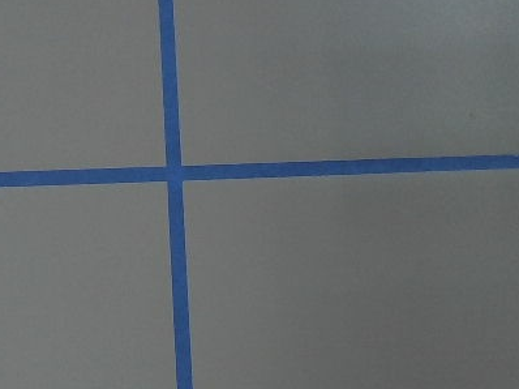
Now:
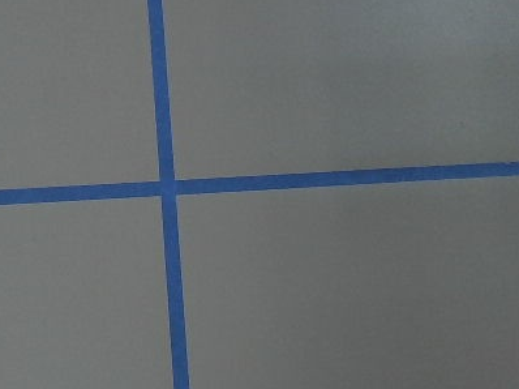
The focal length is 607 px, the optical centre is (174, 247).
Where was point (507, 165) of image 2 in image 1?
[516, 157]
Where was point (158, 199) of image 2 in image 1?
[164, 184]
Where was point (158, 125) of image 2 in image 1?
[165, 110]
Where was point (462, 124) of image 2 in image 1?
[471, 115]
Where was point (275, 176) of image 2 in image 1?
[282, 164]
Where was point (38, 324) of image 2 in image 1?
[41, 307]
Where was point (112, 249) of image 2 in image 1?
[117, 234]
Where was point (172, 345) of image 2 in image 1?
[176, 331]
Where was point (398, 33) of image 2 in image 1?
[409, 22]
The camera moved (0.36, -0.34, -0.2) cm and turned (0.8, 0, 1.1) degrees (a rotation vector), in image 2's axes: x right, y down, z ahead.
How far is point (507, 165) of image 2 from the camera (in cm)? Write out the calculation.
In image 1: (516, 157)
Lens distortion: small
Without the rotation = (516, 157) rotated by (-0.8, 0, -1.1) degrees = (514, 159)
Disparity in x = 514 - 507 = 7 px, too small to triangulate
Depth by eye: about 41.6 cm
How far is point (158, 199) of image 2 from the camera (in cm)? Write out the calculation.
In image 1: (164, 184)
Lens distortion: small
Without the rotation = (164, 184) rotated by (-0.8, 0, -1.1) degrees = (163, 193)
Disparity in y = 193 - 199 = -6 px, too small to triangulate
Depth by eye: about 40.1 cm
